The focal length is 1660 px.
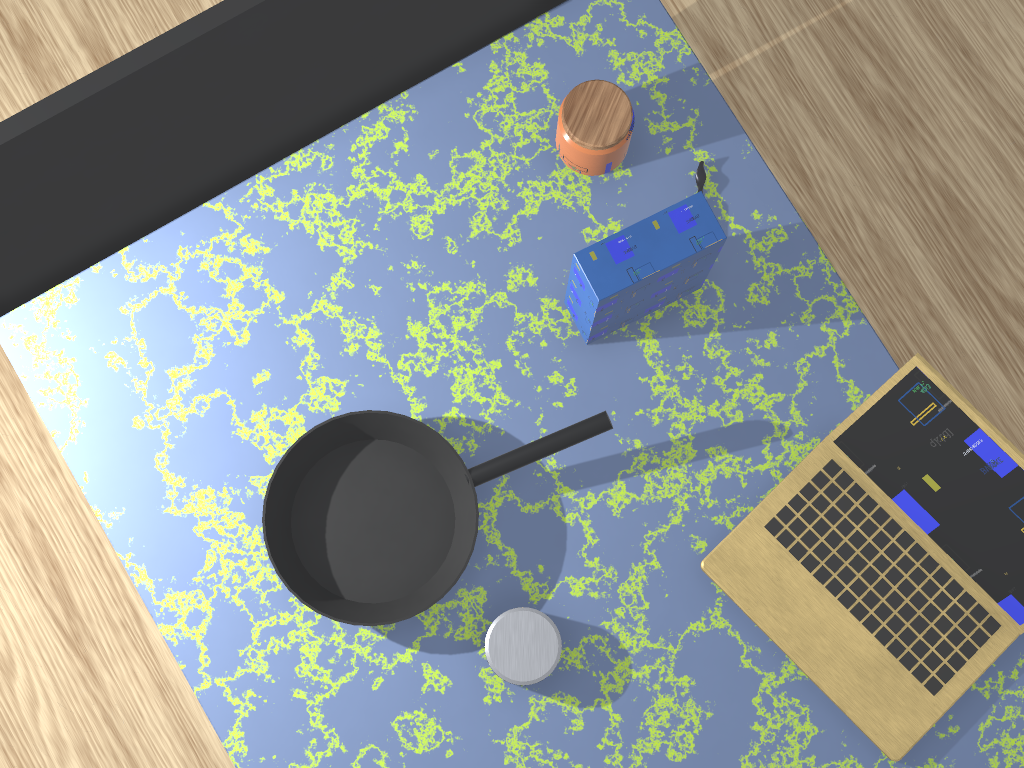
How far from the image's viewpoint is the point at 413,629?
1865mm

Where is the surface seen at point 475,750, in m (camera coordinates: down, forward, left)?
(0.406, 1.841, 0.040)

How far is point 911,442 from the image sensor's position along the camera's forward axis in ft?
5.96

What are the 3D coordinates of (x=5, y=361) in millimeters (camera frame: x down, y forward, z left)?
(-34, 2535, 772)

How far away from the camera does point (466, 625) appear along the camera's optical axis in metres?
1.87

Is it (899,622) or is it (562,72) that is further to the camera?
(562,72)

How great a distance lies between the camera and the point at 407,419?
73.35 inches

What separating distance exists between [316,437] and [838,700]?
65.1 centimetres

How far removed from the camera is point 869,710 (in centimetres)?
184.3

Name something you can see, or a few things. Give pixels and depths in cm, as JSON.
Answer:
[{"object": "can", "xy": [523, 646], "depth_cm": 182.8}, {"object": "laptop", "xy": [889, 557], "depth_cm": 187.3}]

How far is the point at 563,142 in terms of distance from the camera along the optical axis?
1.90m

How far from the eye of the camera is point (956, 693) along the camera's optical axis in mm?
1848

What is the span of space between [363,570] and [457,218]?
0.42 metres

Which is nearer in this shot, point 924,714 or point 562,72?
point 924,714

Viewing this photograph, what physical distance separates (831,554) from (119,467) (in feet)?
2.67

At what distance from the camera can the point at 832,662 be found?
1.85 metres

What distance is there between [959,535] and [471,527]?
54.0 centimetres
